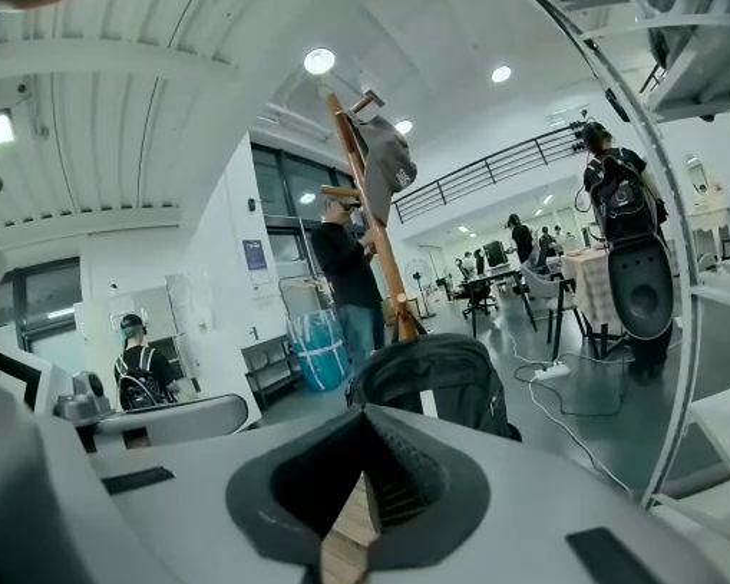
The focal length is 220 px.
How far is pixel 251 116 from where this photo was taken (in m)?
1.181

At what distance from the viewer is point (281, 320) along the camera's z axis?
9.796 ft

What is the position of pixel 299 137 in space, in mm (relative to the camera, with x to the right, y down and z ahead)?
(-1394, -3311, 3965)

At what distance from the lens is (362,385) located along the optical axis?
13.40 inches

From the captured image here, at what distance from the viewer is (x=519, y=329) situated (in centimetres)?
228.6

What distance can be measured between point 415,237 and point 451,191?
5.309 ft

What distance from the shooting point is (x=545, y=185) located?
395.5 cm

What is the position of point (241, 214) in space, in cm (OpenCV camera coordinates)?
(-178.1, -113.2, 280.2)

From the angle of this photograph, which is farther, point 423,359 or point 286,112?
point 286,112

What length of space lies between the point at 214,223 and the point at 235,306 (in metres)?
1.155

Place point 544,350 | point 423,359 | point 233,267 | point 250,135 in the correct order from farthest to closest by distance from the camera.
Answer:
point 250,135, point 233,267, point 544,350, point 423,359

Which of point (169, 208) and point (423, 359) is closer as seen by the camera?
point (423, 359)

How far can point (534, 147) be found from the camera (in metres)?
3.796

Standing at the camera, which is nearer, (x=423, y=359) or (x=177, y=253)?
(x=423, y=359)

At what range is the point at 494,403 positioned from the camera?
30.0 cm

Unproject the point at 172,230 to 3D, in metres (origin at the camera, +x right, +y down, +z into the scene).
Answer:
(-2.261, -0.744, 2.011)

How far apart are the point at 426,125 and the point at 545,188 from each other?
10.867ft

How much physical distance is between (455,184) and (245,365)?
614.5 cm

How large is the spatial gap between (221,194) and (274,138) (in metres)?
1.922

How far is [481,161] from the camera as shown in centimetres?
462.0

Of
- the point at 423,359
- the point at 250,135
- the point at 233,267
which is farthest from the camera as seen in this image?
the point at 250,135

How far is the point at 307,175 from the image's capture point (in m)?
4.504

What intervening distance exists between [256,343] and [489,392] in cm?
282.5
